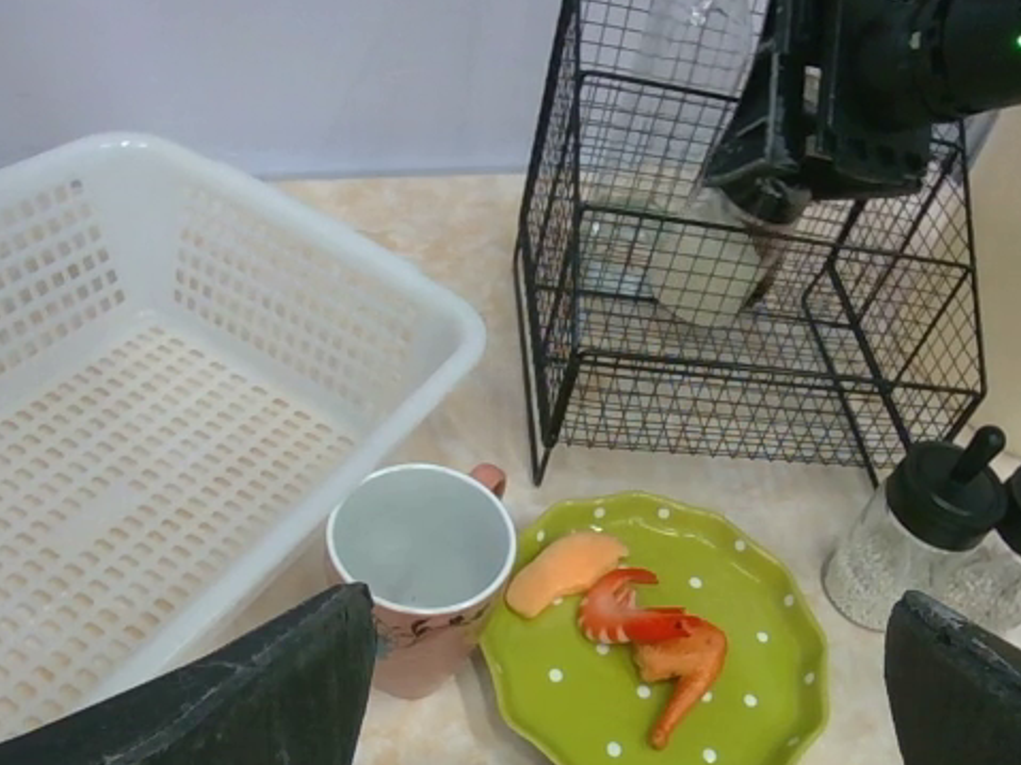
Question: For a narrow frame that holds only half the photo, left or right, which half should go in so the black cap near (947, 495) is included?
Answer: Right

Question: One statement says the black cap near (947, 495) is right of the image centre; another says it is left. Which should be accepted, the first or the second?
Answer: The first

